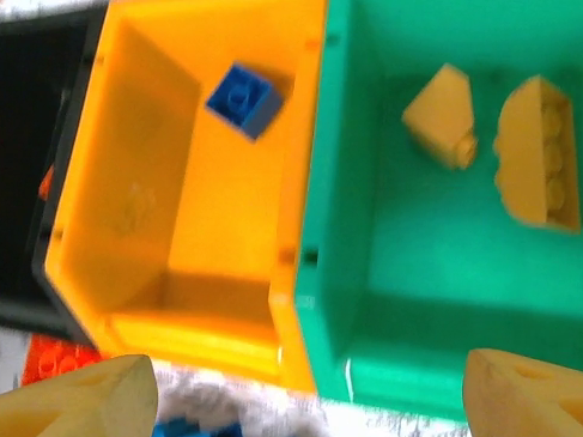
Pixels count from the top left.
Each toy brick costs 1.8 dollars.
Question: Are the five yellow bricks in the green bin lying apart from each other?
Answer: There are only two yellow bricks in the green bin, and they lie apart.

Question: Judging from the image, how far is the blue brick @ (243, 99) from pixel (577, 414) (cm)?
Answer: Around 23.0 cm.

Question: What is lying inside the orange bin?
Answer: A blue brick is lying inside the orange bin.

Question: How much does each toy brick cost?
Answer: 1.8 dollars

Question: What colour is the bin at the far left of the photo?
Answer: Black

